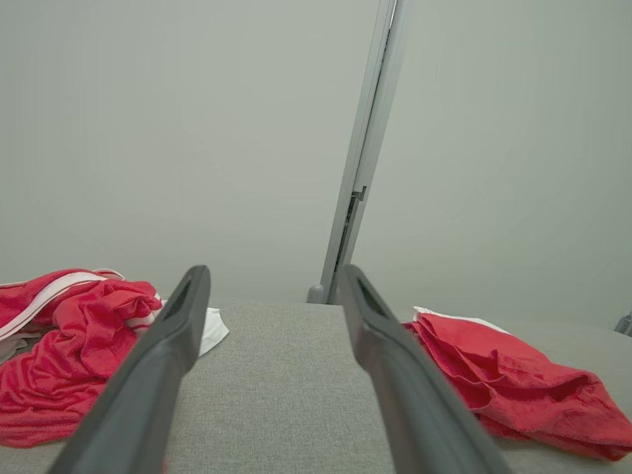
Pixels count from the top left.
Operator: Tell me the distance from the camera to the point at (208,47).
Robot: approx. 60.1 centimetres
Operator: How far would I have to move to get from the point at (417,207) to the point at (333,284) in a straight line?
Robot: approx. 27.5 centimetres
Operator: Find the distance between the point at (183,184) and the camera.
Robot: approx. 66.9 centimetres
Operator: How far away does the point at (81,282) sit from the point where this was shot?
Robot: approx. 28.3 centimetres
